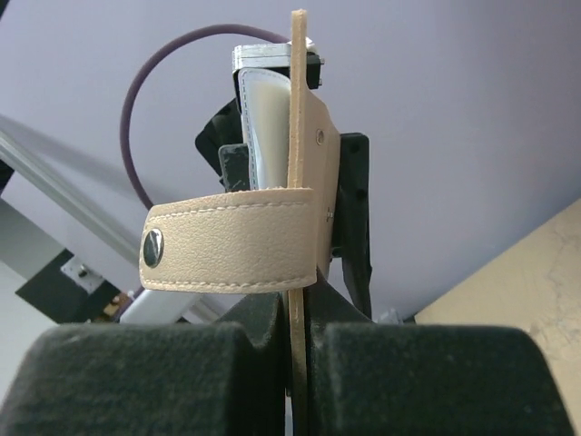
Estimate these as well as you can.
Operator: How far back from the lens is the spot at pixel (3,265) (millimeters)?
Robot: About 2615 mm from the camera.
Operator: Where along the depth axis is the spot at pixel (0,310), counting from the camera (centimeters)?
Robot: Around 241.7 cm.
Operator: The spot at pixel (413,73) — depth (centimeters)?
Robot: Approximately 57.4 cm.
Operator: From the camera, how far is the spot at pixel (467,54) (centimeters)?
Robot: Close to 55.4 cm.
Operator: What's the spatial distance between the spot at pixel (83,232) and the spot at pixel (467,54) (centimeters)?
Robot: Around 97.3 cm, point to point.
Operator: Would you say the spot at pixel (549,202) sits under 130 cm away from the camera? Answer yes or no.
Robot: yes
